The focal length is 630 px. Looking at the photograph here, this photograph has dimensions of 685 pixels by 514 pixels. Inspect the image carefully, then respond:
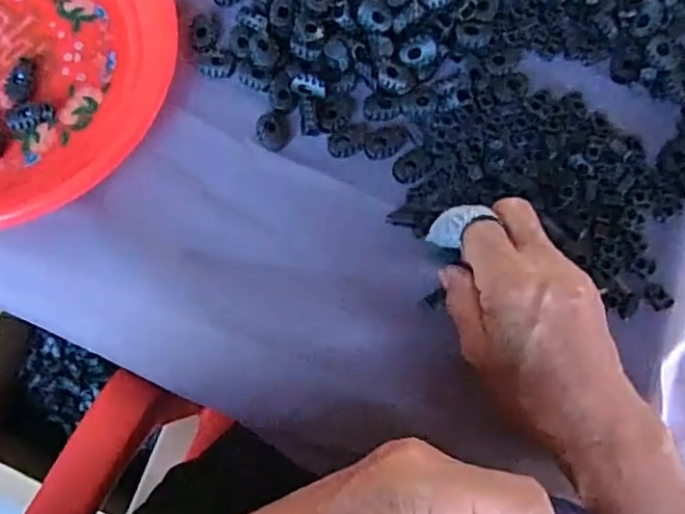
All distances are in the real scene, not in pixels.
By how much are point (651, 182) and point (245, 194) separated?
23.4cm

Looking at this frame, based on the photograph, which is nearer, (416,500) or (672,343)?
(416,500)

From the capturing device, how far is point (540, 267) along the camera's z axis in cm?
29.8

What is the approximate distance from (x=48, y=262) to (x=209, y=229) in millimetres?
95

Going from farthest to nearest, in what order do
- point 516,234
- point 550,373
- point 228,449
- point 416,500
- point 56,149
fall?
1. point 228,449
2. point 56,149
3. point 516,234
4. point 550,373
5. point 416,500

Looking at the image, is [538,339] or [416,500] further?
[538,339]

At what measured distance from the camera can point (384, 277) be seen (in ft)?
1.193

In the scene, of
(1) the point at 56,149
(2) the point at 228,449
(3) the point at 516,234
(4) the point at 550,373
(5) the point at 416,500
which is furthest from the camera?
(2) the point at 228,449

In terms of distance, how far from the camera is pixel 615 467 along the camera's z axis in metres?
0.288

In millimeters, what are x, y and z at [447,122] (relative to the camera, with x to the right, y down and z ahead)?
(61, -79, 380)

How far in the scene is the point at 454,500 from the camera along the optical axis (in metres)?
0.209

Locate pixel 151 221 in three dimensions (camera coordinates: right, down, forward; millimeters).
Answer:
(-109, -20, 353)

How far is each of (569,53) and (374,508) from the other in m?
0.308

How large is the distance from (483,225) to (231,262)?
0.457 ft

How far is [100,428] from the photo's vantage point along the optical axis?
0.368 metres

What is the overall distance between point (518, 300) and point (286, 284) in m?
0.130

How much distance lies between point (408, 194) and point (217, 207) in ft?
0.365

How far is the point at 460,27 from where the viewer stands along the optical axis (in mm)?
382

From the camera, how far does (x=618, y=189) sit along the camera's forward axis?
1.246 ft

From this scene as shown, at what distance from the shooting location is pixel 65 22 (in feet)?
1.251

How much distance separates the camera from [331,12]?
1.211ft

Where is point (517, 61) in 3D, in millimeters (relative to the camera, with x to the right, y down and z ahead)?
(105, -119, 396)
